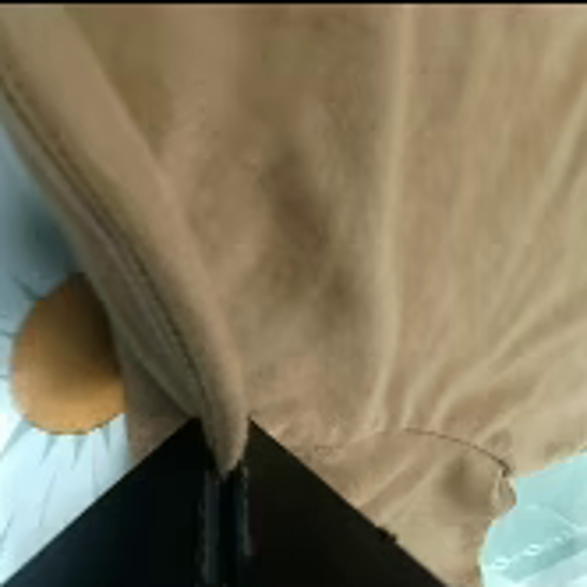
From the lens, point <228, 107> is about 7 inches away.
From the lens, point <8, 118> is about 5 inches away.
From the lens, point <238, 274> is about 8 inches away.
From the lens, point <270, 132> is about 7 inches away.
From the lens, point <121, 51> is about 6 inches away.
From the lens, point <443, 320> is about 10 inches away.
